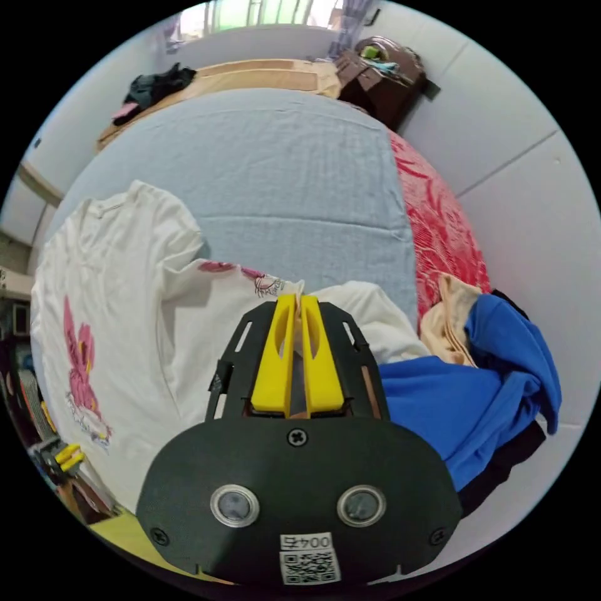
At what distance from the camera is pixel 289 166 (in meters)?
0.224

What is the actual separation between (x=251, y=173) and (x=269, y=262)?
0.529ft

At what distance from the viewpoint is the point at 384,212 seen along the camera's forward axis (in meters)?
0.231

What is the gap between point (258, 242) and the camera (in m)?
0.221

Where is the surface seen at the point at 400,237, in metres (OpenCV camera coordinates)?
(0.155, -0.106, 0.238)

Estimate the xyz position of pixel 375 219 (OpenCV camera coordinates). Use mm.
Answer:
(111, -128, 230)

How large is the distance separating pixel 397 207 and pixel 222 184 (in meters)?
0.288

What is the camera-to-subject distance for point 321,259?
23.2 centimetres

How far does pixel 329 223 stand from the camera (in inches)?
9.20

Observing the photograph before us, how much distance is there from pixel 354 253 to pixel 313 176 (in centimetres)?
13.4

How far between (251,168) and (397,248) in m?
0.269

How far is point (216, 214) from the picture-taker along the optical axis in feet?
0.707

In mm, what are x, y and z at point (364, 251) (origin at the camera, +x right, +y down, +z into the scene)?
(90, -78, 238)

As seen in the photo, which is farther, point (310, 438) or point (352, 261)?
point (352, 261)

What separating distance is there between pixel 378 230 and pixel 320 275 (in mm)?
117

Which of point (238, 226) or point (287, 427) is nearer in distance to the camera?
point (287, 427)

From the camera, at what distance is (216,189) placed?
0.742ft

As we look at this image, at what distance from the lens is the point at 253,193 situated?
222 millimetres

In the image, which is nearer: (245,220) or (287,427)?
(287,427)

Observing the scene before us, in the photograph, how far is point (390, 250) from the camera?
238 mm

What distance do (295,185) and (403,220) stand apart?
17.9 cm
